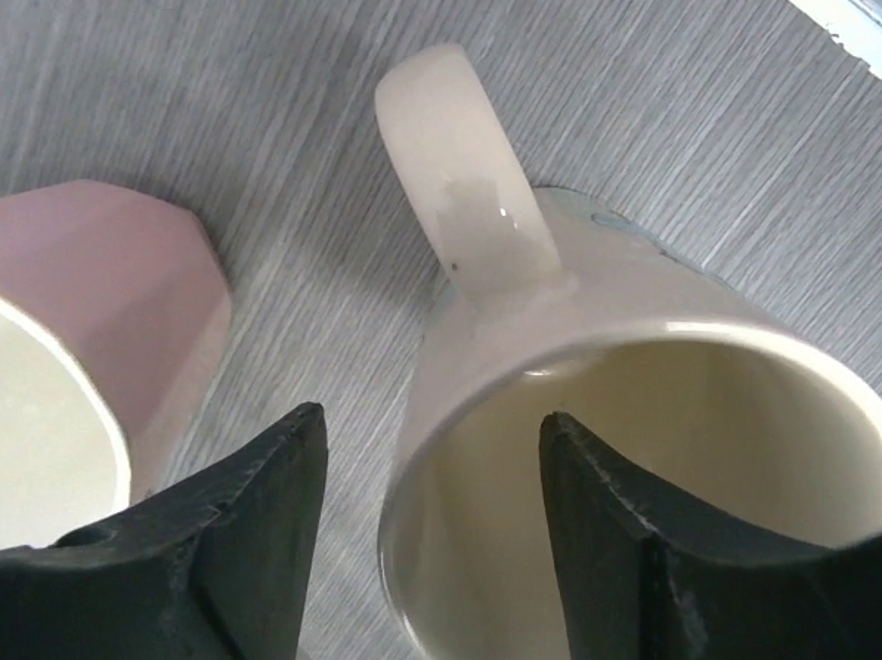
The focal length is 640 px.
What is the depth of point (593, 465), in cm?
10.6
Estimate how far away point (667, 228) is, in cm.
22.8
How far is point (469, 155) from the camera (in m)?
0.103
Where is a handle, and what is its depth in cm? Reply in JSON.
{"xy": [454, 161], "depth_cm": 10.3}
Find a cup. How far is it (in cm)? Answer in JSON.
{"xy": [27, 310], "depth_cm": 11.9}
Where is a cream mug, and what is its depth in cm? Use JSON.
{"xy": [584, 328], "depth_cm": 9.5}
